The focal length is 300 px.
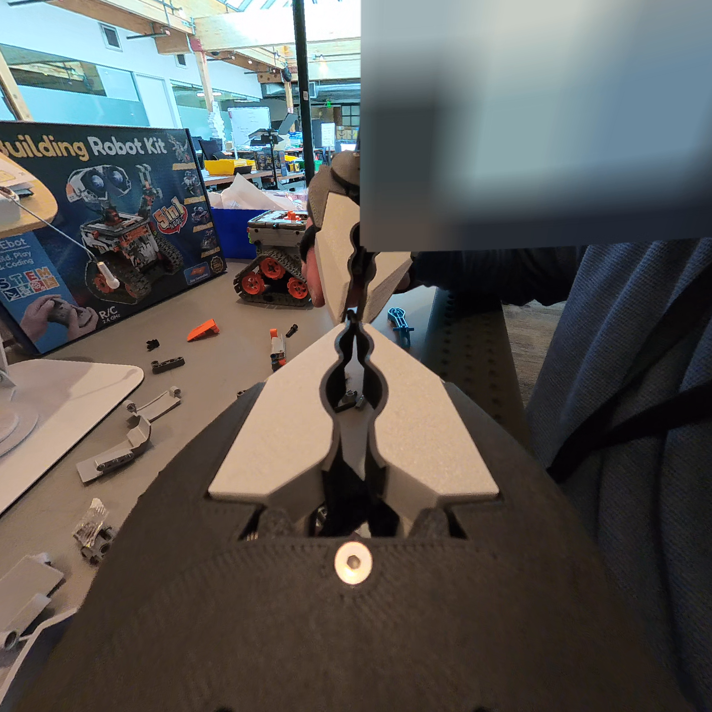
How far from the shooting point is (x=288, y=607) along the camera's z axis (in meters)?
0.044

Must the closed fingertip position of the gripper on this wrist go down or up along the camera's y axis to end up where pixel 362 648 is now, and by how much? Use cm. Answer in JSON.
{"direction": "down", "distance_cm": 5.5}

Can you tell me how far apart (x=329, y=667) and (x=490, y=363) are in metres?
0.323

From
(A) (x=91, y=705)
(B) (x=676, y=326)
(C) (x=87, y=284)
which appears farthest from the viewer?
(C) (x=87, y=284)

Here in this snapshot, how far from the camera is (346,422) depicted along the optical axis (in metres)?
0.276

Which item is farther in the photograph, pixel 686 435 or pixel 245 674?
pixel 686 435

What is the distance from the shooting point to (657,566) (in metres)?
0.150

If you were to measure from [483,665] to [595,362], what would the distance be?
0.709 feet

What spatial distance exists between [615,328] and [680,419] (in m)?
0.062

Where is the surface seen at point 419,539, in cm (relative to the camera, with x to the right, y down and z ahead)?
(1.2, 3.4, 5.5)

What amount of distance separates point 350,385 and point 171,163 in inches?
17.39

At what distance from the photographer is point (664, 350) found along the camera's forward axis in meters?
0.165

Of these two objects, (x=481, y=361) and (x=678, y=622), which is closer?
(x=678, y=622)

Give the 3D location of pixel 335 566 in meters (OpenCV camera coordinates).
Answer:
(-0.003, 0.035, 0.050)

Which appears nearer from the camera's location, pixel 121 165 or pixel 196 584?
pixel 196 584

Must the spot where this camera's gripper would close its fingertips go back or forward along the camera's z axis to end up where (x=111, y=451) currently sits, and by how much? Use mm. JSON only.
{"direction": "forward", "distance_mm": 94}

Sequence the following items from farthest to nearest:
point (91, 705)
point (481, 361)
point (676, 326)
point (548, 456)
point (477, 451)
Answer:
point (481, 361), point (548, 456), point (676, 326), point (477, 451), point (91, 705)

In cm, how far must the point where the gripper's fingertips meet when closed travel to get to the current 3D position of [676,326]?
17.1

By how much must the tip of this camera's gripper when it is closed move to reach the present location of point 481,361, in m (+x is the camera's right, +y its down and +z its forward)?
(0.134, 0.021, 0.168)

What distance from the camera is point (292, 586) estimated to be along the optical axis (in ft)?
0.153

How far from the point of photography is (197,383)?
318 millimetres

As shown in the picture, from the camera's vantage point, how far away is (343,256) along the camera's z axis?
0.576 ft

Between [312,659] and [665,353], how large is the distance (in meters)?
0.221

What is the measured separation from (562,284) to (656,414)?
0.257 metres

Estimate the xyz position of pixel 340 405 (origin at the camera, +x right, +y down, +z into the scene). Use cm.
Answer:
(-1.5, 4.8, 29.2)

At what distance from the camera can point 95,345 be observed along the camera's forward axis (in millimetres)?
377

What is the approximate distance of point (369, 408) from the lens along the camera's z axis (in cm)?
29.2
